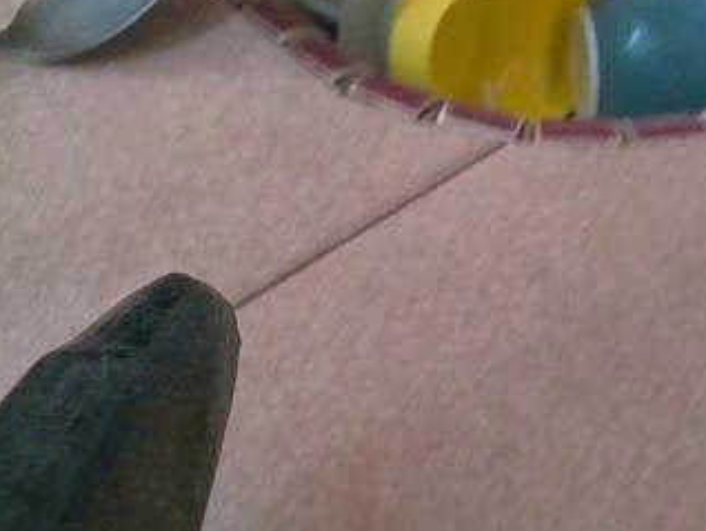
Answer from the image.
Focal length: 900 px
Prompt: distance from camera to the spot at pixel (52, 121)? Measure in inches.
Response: The depth is 7.7 inches.

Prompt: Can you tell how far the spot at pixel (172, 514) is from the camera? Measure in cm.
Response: The depth is 8.0 centimetres.

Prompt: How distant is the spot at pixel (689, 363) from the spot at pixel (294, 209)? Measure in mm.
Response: Roughly 77 millimetres.

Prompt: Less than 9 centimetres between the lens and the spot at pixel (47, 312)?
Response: No.

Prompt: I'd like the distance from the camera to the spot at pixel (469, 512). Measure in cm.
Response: 12.7 centimetres from the camera.

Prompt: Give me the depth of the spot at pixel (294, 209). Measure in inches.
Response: That's 6.7 inches.

